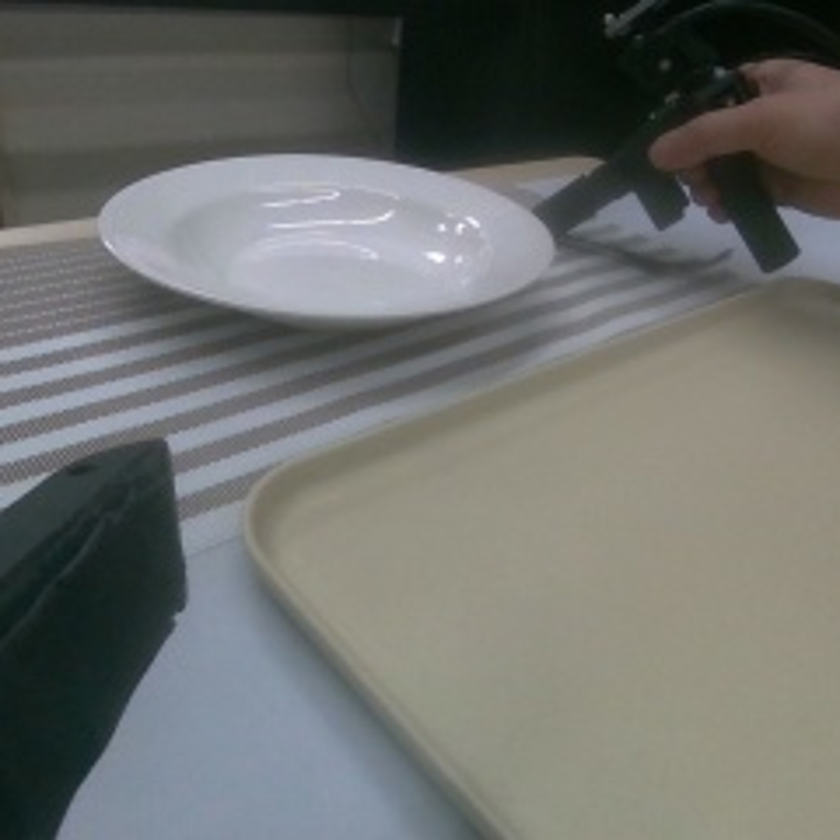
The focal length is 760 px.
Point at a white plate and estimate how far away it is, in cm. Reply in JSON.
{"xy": [316, 239], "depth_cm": 42.2}
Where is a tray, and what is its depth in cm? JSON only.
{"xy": [572, 561], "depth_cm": 23.4}
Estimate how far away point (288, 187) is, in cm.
42.9
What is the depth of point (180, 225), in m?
0.376
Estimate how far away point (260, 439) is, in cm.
27.3
